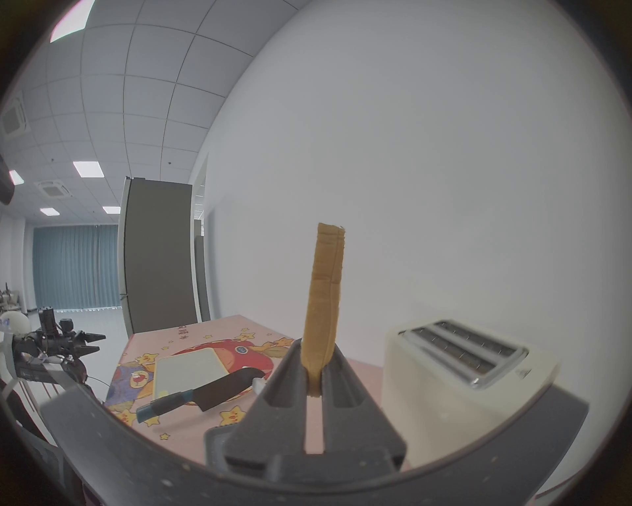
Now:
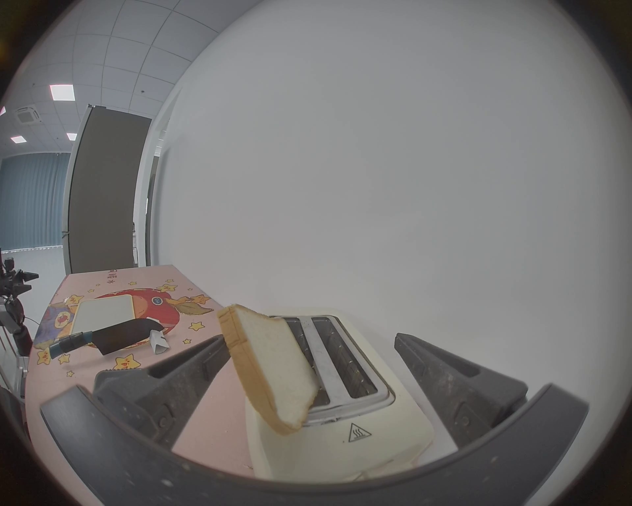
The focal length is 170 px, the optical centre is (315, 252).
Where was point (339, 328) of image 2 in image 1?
[459, 325]
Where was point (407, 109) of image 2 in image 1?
[447, 130]
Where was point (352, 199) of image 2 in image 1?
[429, 217]
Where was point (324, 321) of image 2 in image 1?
[444, 324]
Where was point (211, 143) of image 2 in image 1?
[264, 196]
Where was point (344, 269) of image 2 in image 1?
[438, 278]
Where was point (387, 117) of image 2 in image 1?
[434, 141]
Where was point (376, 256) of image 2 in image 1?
[463, 259]
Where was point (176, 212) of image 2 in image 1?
[237, 265]
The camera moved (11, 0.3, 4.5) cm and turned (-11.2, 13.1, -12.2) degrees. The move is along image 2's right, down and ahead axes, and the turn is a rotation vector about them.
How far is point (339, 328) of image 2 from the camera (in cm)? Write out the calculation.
Match in image 1: (459, 325)
Lens distortion: too large to triangulate
Depth by eye ≈ 21.3 cm
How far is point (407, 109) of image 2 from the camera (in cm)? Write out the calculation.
Match in image 1: (447, 130)
Lens distortion: too large to triangulate
Depth by eye ≈ 21.8 cm
